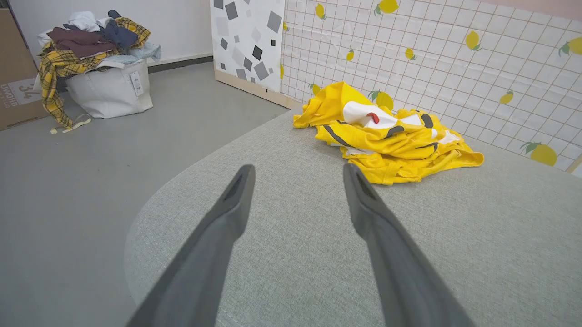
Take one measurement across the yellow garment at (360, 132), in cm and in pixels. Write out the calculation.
Actual span ≈ 24.5 cm
Edge pixels: (303, 112), (454, 167)
Span in pixels = sqrt((454 - 303)^2 + (167 - 112)^2) = 161 px
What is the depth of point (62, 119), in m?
0.967
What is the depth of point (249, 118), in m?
1.193
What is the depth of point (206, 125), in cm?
111.0
